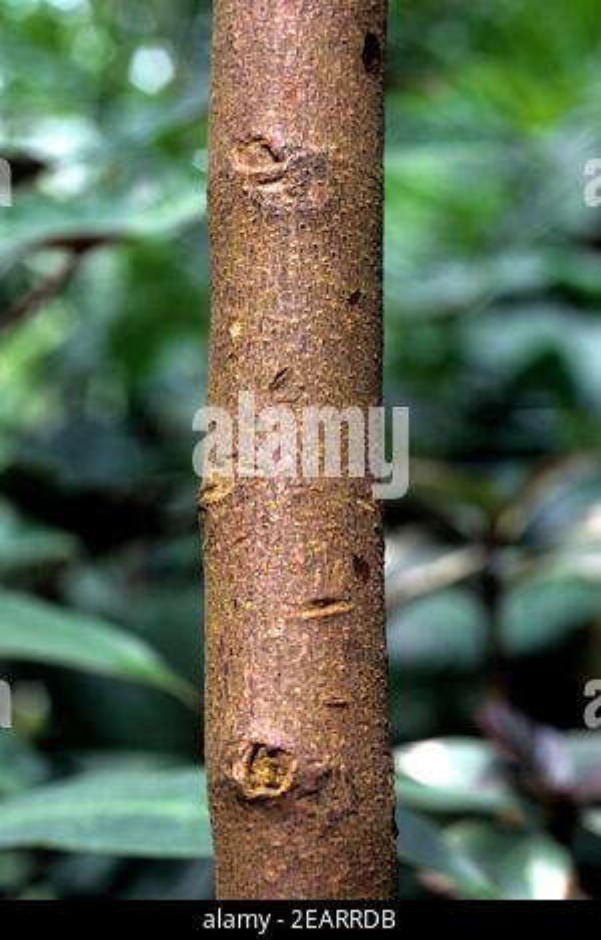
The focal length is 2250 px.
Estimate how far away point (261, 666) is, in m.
0.610
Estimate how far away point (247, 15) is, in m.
0.628
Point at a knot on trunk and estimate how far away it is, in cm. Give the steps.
Location: (281, 173)
Edge pixels: (231, 157), (329, 191)
Size in the image = sqrt((329 - 231)^2 + (191 - 157)^2) = 104 px
True size: about 2.9 cm
Distance from the camera = focal length * true size / size in the image = 2250 * 2.9 / 104 = 62.7 cm
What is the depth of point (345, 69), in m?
0.625
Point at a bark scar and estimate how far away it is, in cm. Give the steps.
Location: (265, 770)
Edge pixels: (233, 776), (297, 764)
Size in the image = sqrt((297 - 233)^2 + (776 - 764)^2) = 65 px
True size: about 1.8 cm
Distance from the camera = focal length * true size / size in the image = 2250 * 1.8 / 65 = 62.3 cm
